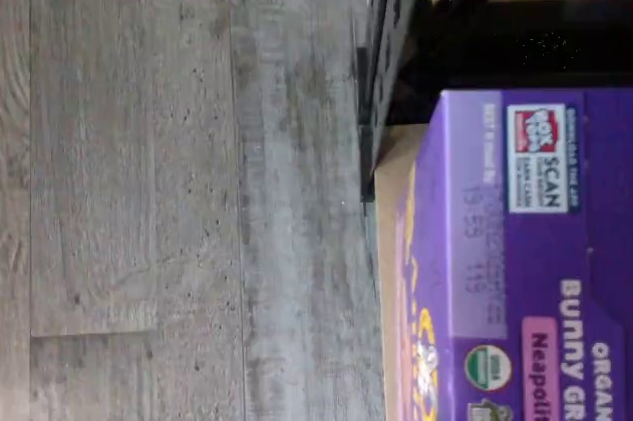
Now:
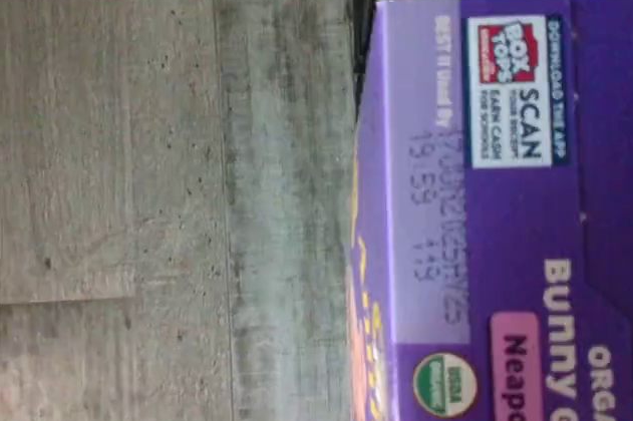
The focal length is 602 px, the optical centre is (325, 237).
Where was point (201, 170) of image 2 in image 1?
[218, 213]
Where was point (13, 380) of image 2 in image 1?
[42, 408]
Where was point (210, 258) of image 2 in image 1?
[225, 294]
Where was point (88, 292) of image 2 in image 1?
[114, 325]
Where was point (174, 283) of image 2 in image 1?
[192, 317]
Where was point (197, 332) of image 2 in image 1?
[213, 363]
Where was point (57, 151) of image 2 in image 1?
[87, 196]
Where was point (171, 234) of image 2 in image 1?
[190, 271]
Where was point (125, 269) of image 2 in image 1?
[148, 304]
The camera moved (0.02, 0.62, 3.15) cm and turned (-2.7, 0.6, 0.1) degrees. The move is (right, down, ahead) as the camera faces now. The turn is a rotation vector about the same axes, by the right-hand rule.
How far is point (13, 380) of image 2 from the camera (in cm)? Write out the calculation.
In image 1: (42, 408)
Lens distortion: small
Corrected for the turn = (42, 408) rotated by (2.7, -0.6, -0.1) degrees = (38, 379)
Shift in x = 38 - 13 = 25 px
Pixels from centre = 38 - 325 = -287 px
Depth = (focal length * move right - pixels from centre * move ahead) / shift = (602 * 0.02 - (-287) * 3.15) / 25 = (12.04 - (-904.05)) / 25 = 916.09 / 25 = 36.6 cm
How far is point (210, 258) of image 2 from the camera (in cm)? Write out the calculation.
In image 1: (225, 294)
Lens distortion: small
Corrected for the turn = (225, 294) rotated by (2.7, -0.6, -0.1) degrees = (219, 266)
Shift in x = 219 - 210 = 9 px, too small to triangulate
Estimated depth: about 37.7 cm
